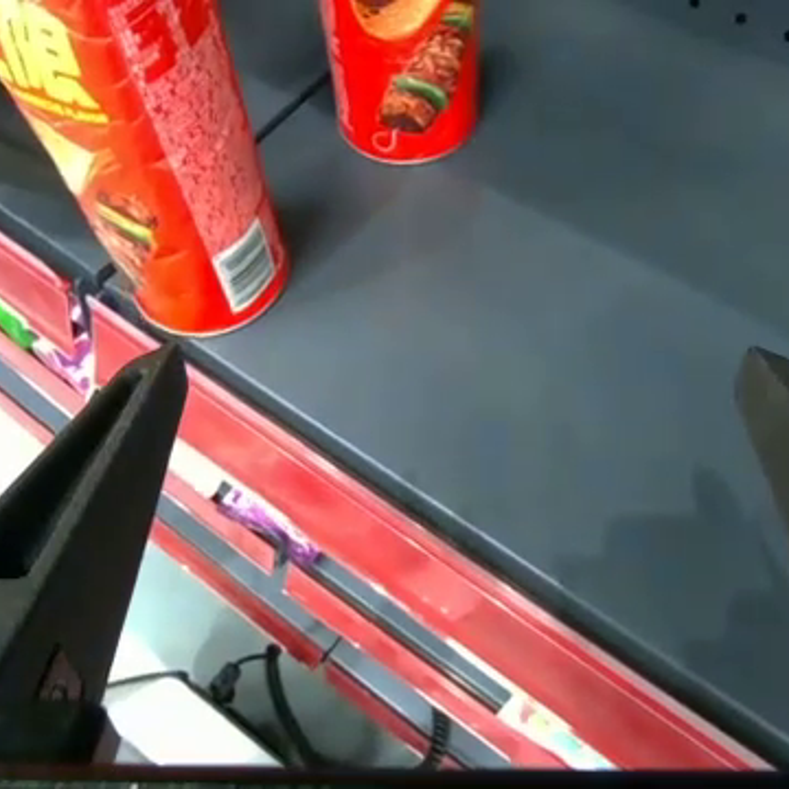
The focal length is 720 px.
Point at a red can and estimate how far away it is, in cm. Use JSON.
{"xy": [115, 73], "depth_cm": 17.9}
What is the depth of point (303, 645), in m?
1.030
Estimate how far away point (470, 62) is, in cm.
29.8
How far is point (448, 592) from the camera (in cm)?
24.9
